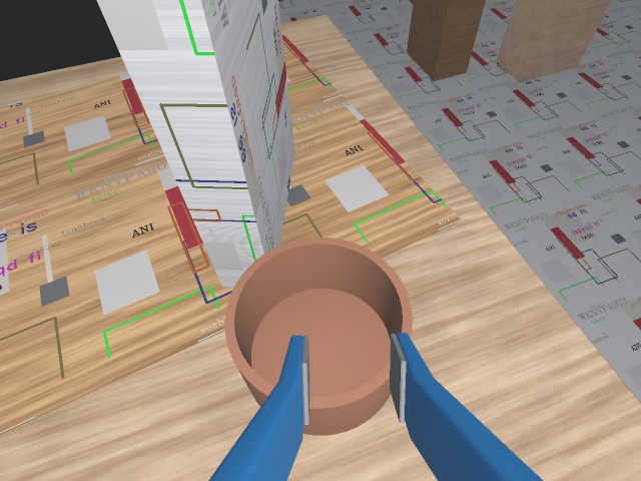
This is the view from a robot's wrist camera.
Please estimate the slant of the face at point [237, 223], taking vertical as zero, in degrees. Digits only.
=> 0
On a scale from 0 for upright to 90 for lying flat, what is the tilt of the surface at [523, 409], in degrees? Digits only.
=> 90
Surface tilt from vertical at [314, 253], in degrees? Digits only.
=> 0
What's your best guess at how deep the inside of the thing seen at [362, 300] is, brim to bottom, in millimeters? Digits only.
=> 51
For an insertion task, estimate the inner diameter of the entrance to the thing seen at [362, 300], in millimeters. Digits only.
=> 87
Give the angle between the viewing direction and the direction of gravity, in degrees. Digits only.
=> 37
